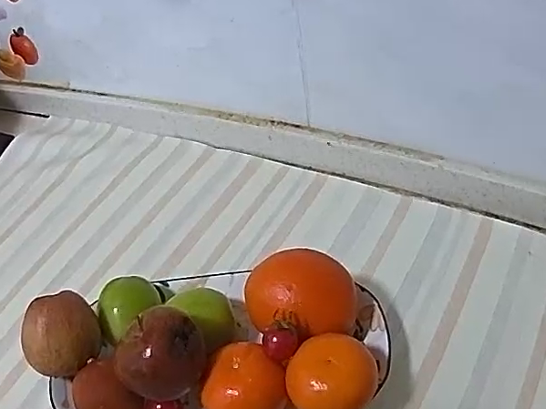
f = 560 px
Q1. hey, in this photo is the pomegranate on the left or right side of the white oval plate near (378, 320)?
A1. left

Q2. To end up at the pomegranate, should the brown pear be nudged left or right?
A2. right

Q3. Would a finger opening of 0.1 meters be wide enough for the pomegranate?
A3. yes

